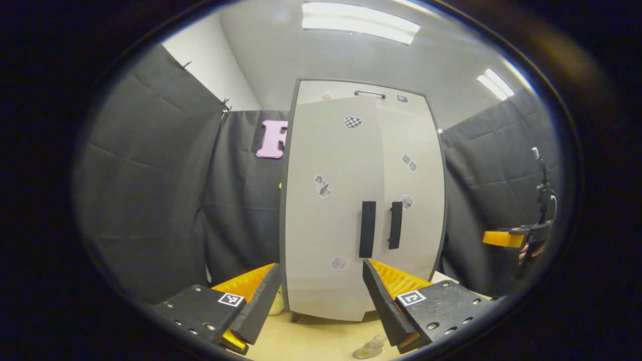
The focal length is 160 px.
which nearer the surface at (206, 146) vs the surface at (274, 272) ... surface at (274, 272)
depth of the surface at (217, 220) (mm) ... 305
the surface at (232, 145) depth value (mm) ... 353
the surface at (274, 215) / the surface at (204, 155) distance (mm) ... 245
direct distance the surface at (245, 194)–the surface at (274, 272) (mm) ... 263
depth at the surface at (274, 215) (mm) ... 338
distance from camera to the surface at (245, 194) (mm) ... 334
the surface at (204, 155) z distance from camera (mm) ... 315
